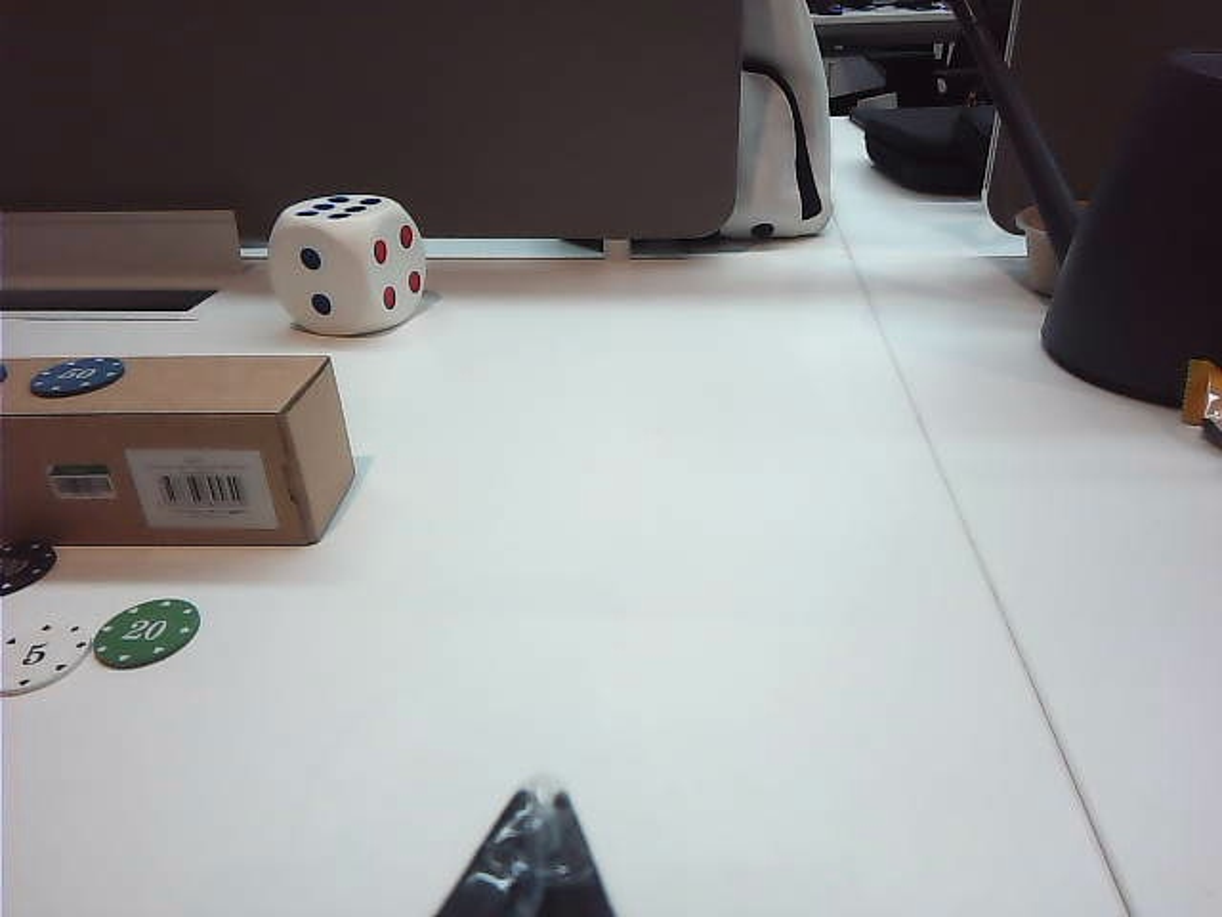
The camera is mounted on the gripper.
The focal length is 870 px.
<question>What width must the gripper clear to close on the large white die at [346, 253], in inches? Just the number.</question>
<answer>4</answer>
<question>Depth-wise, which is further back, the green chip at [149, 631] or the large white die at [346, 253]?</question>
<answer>large white die</answer>
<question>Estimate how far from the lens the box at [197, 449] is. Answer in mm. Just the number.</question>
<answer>375</answer>
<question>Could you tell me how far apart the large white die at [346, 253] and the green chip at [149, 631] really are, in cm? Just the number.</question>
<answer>31</answer>
